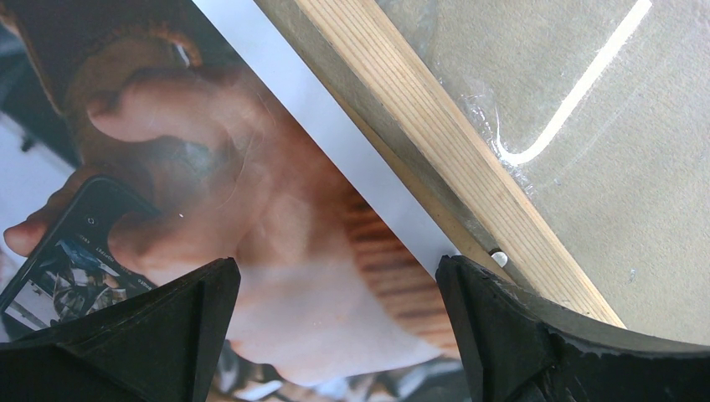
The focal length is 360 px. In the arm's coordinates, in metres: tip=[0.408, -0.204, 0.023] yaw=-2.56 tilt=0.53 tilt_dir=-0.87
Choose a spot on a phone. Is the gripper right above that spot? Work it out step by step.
Phone: at (69, 280)
Going straight down, the gripper lands at: (344, 255)
Offset right in the image: about -0.127 m
Offset up in the image: about -0.016 m
Image right, in the arm's axes = (cos(yaw), sin(yaw)) = (cos(-2.56), sin(-2.56)) = (-0.836, -0.549)
Image up, in the arm's axes = (-sin(yaw), cos(yaw)) = (0.549, -0.836)
Move = offset right * image right + offset up * image up = -0.127 * (-0.836, -0.549) + (-0.016) * (0.549, -0.836) = (0.097, 0.083) m
Goal = tip + move = (0.408, -0.204) + (0.097, 0.083) = (0.505, -0.121) m
Length of the move = sqrt(0.097^2 + 0.083^2) = 0.128 m
Lined up (within 0.02 m)? 0.128 >= 0.02, so no
